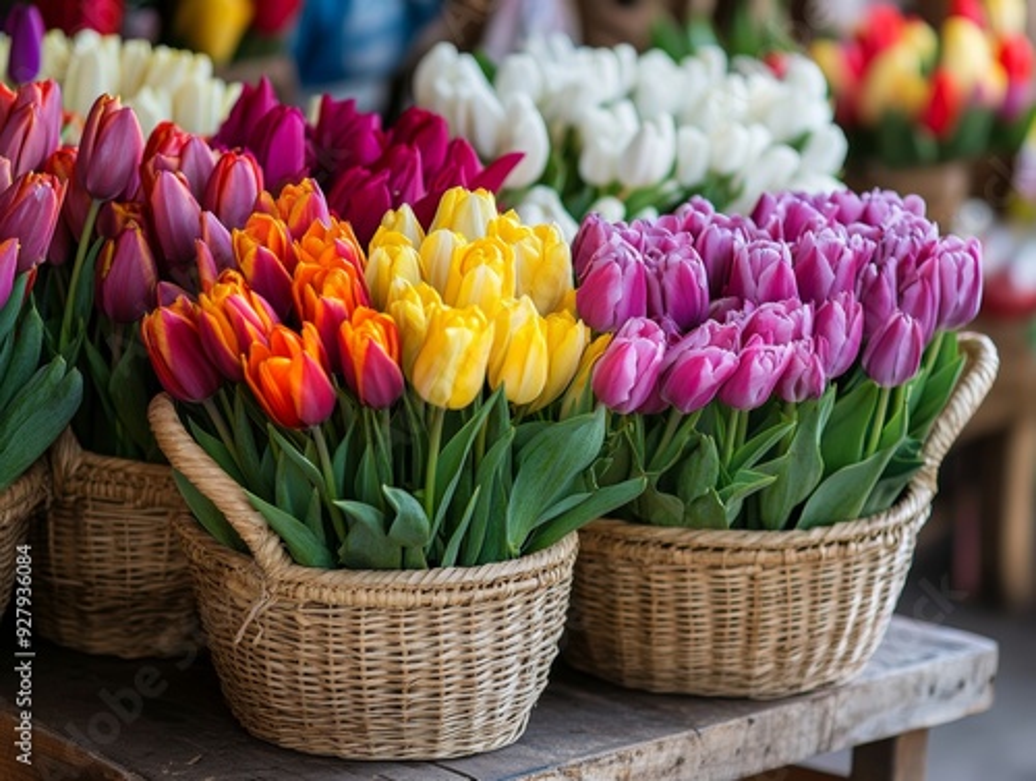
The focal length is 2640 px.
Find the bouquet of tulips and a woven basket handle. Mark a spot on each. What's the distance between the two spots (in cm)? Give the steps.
Bouquet of tulips: at (392, 386), depth ≈ 143.9 cm
Woven basket handle: at (216, 485), depth ≈ 146.6 cm
Gap across the image ≈ 11.3 cm
Depth gap = 146.6 - 143.9 = 2.7 cm
Straight-line distance = √(gap across the image² + depth gap²) = √(11.3² + 2.7²) = 11.6 cm
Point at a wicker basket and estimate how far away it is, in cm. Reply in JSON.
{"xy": [753, 587], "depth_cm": 158.4}
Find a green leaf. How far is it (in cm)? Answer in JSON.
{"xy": [550, 469], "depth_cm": 148.2}
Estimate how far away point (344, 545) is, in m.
1.463
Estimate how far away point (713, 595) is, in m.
1.586
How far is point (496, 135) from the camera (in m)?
1.845
